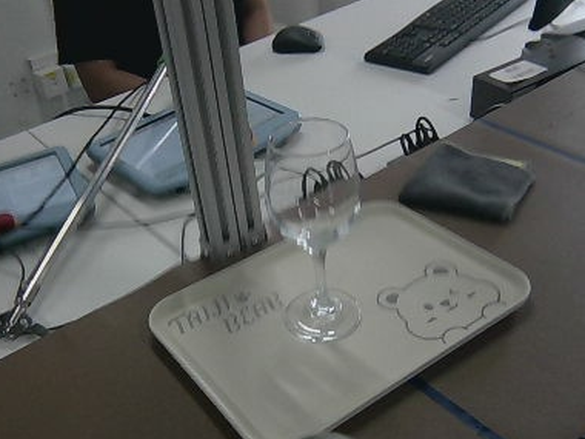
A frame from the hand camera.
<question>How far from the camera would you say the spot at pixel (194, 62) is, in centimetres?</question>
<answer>approximately 63.2 centimetres</answer>
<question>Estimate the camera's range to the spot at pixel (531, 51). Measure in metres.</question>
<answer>approximately 0.931 metres</answer>
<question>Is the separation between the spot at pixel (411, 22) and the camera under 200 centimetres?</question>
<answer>yes</answer>
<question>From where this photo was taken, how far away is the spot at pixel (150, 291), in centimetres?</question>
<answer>approximately 60.8 centimetres</answer>
